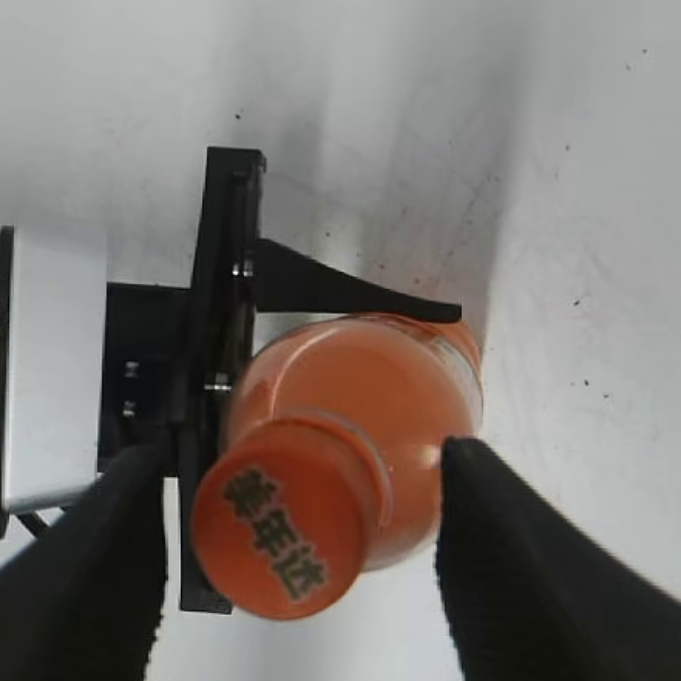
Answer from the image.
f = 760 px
### fingertips to the cap at (289,533), full move in tool frame pls
(in cm)
0.2 centimetres to the left; 0.1 centimetres down; 0.7 centimetres back.

